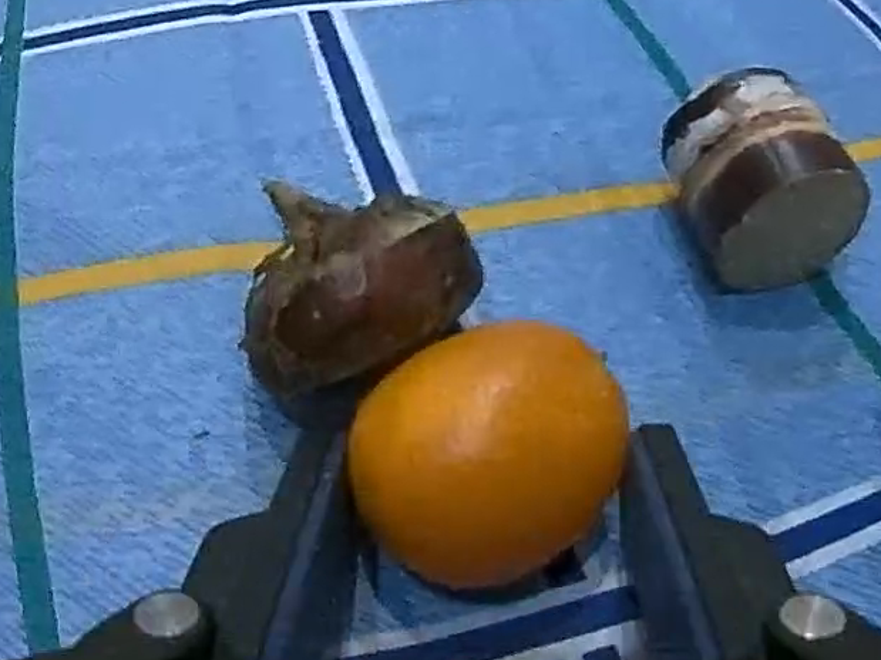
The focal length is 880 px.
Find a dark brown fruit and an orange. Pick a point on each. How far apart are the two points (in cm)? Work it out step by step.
Dark brown fruit: pixel (356, 288), depth ~ 12.1 cm
Orange: pixel (483, 454), depth ~ 10.5 cm
Offset in the image plane ~ 2.6 cm
Depth offset = 12.1 - 10.5 = 1.6 cm
Total distance = sqrt(offset in the image plane**2 + depth offset**2) = sqrt(2.6**2 + 1.6**2) = 3.1 cm
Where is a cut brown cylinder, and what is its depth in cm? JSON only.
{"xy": [774, 198], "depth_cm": 15.0}
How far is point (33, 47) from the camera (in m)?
0.195
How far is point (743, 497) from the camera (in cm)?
13.7
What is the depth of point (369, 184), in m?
0.175
